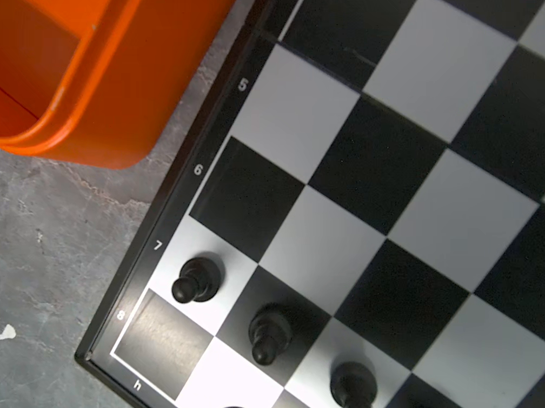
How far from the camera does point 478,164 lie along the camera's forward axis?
124mm

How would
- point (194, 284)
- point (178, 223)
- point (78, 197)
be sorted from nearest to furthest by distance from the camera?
point (194, 284) → point (178, 223) → point (78, 197)

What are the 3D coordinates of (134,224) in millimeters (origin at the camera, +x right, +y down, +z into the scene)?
(-61, 9, 153)

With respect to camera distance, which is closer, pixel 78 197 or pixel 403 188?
pixel 403 188

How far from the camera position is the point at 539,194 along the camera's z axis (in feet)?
0.400

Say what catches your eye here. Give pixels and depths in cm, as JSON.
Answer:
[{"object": "board", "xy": [449, 82], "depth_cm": 12.5}, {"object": "orange tray", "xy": [117, 66], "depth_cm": 10.3}]

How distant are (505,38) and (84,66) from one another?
12.2 centimetres

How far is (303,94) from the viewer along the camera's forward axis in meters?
0.129

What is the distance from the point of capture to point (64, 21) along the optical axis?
15.1 centimetres

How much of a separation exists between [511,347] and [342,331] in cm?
5.3

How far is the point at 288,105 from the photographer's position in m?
0.130

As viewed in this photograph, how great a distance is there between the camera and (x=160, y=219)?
0.135 metres

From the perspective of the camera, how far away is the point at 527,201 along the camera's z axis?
4.81 inches

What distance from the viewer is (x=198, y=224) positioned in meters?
0.133

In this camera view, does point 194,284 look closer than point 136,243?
Yes

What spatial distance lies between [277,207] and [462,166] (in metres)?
0.059

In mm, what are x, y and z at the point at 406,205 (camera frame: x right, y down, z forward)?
(43, 1, 126)

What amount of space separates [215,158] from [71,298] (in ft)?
0.310
